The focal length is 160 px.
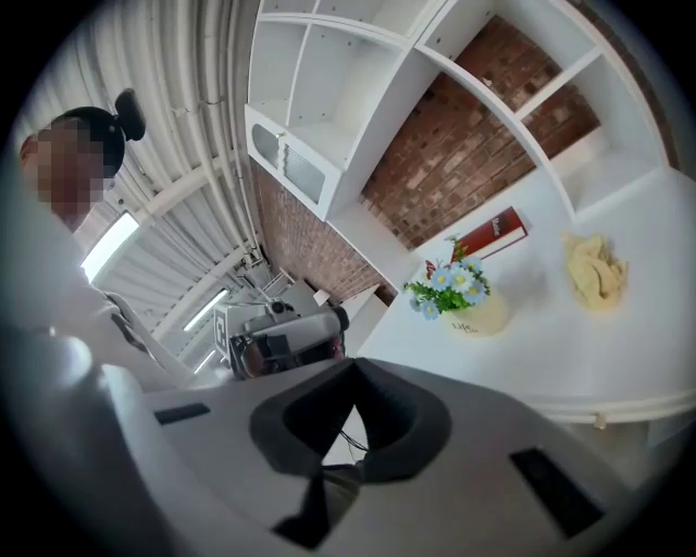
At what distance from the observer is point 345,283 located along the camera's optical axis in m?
1.898

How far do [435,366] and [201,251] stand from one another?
128.98 inches

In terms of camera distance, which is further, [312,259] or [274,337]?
[312,259]

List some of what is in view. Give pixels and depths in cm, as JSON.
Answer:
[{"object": "cream flower pot", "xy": [482, 317], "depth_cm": 23.8}, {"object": "brick wall", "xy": [480, 162], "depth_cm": 45.0}]

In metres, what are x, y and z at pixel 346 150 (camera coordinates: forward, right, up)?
(0.549, -0.027, 0.488)

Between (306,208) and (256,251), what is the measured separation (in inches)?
85.54

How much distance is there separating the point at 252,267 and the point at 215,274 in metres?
0.833

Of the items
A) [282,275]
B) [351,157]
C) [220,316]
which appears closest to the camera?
[220,316]

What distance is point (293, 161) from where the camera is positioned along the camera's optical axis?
0.610 meters

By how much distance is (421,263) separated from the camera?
0.881 metres

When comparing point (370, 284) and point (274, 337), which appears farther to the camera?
point (370, 284)

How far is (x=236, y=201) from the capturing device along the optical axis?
1.647 meters

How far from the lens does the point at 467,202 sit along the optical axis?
23.19 inches

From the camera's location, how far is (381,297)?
5.232 feet

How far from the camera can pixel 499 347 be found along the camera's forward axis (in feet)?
0.706

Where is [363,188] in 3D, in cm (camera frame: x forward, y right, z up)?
(87.9, 6.1, 50.2)

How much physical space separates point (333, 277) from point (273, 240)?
140.3cm

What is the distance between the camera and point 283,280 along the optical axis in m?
3.256
